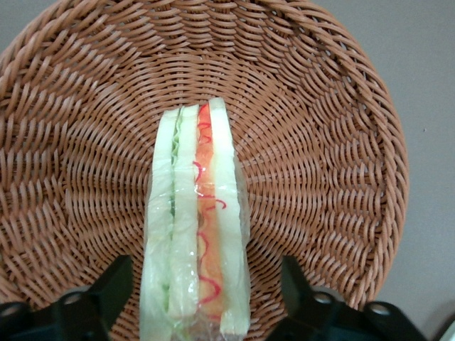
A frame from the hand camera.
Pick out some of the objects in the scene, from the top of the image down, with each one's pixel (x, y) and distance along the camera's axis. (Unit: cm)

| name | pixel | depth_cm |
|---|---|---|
| brown wicker basket | [85, 88] | 20.9 |
| wrapped sandwich | [195, 285] | 12.1 |

